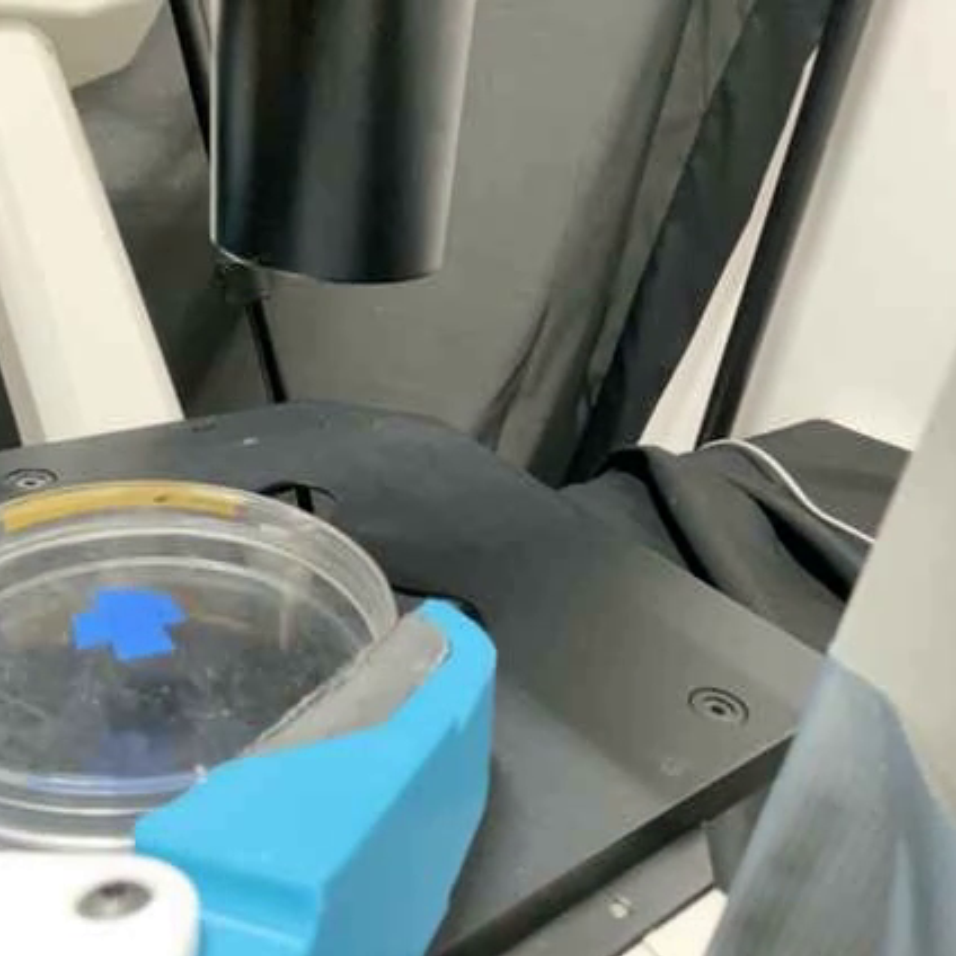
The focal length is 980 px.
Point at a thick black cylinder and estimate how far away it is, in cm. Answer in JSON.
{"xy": [339, 136], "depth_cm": 17.0}
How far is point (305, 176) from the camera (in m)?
0.17
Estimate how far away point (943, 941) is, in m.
0.10
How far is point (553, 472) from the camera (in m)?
1.14
